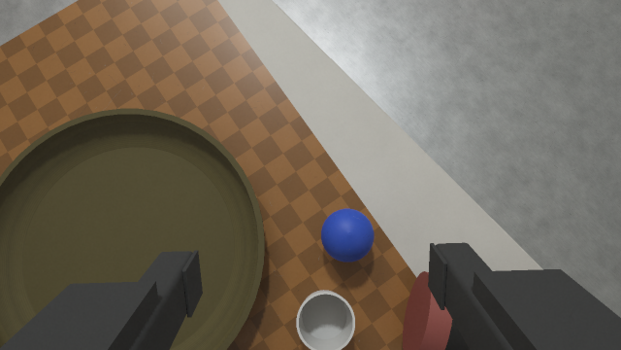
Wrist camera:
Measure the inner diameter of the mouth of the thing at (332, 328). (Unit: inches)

1.5 inches

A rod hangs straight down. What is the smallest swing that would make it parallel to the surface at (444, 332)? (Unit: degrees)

84 deg

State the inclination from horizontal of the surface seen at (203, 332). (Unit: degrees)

20 deg

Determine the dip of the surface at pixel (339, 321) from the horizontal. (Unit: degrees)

1 deg

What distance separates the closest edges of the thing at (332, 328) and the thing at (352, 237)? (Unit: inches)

0.9 inches

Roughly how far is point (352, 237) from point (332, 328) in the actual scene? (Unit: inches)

3.0 inches

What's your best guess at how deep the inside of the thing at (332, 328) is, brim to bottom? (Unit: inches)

1.3 inches

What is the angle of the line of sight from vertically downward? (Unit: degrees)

11 deg

